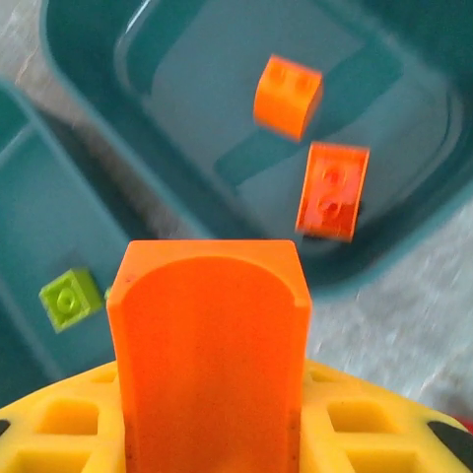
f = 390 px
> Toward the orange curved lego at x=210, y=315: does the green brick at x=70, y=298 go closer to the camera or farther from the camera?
closer
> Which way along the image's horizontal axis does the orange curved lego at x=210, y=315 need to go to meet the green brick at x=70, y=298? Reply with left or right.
left
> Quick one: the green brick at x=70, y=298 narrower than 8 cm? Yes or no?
yes
